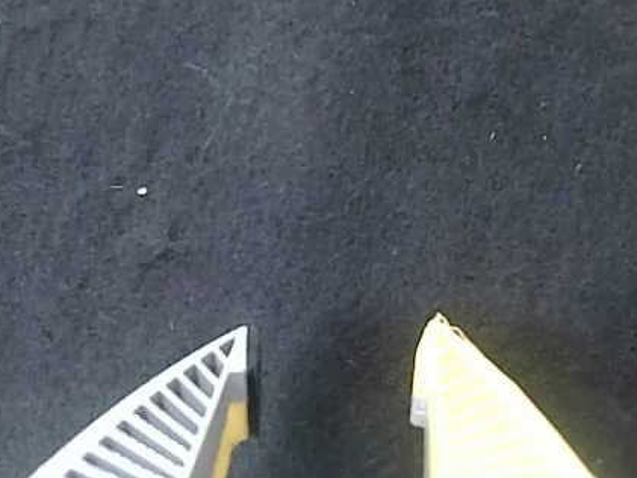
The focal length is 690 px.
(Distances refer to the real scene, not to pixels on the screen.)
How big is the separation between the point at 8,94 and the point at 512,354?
13.3 centimetres

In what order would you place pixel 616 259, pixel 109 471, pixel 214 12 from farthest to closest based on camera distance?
pixel 214 12, pixel 616 259, pixel 109 471

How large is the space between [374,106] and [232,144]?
0.03 meters

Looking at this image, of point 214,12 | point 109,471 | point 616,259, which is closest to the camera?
point 109,471

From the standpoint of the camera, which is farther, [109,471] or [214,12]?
[214,12]

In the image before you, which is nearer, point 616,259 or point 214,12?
point 616,259

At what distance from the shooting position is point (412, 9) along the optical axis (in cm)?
15.3

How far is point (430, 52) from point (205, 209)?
0.06 meters

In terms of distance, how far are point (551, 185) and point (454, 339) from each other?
4.4 centimetres

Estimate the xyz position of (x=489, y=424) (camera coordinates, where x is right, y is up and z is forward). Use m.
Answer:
(0.025, -0.027, 0.101)

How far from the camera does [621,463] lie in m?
0.13

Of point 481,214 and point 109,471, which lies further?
point 481,214

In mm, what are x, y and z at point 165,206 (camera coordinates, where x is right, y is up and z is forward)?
(-35, 8, 157)

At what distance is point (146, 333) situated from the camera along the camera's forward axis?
0.505 ft

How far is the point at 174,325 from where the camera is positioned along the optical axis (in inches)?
6.01

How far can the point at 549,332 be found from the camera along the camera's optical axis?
0.14 metres

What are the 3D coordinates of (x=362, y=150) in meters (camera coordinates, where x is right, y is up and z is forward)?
(0.010, 0.019, 0.150)

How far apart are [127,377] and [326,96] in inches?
3.04

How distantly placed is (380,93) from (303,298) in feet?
0.16

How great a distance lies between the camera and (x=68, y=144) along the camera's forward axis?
6.46 inches

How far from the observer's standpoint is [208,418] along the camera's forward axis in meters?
0.11

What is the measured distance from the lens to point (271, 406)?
0.15 meters

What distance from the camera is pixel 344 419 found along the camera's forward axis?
14.3 cm
